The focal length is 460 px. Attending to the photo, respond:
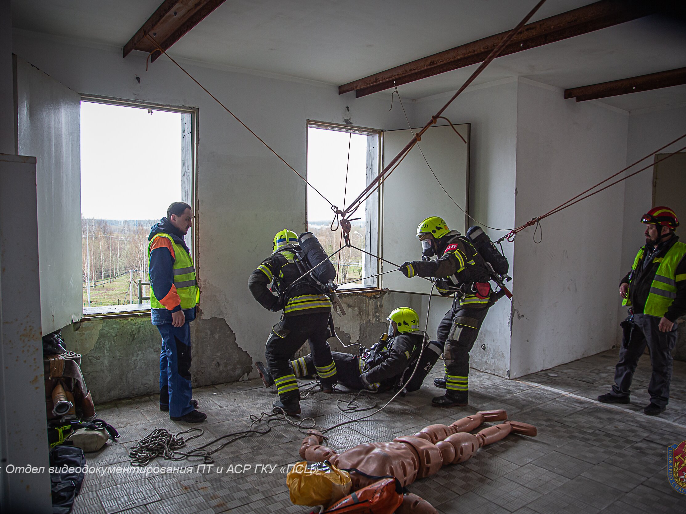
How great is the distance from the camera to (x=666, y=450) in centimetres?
354

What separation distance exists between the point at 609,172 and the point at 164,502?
6.70 meters

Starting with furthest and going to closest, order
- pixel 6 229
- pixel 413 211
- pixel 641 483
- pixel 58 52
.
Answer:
pixel 413 211
pixel 58 52
pixel 641 483
pixel 6 229

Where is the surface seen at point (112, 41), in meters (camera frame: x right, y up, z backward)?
(-2.14, 2.00, -4.27)

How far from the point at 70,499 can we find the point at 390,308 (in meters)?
4.37

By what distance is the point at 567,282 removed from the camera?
599 centimetres

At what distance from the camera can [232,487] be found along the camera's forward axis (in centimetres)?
291

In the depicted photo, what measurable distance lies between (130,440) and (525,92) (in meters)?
5.27

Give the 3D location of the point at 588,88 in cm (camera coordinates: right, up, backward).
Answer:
(300, 205, -564)

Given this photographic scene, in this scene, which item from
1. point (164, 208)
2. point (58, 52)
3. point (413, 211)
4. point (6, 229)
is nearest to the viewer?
point (6, 229)

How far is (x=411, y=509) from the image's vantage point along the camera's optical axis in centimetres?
241

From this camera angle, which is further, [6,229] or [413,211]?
[413,211]

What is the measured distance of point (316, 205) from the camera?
19.0ft

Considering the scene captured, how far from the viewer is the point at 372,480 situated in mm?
2534

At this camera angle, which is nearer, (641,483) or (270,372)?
(641,483)

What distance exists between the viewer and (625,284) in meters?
4.68

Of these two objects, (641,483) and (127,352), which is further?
(127,352)

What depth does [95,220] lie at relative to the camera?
445 cm

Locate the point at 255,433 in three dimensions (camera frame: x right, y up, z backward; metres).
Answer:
(-0.70, -1.43, -3.71)

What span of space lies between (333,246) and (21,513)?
443 cm

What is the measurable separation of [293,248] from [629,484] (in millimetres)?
3097

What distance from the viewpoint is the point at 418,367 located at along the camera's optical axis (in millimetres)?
4664

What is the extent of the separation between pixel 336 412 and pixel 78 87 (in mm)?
3810
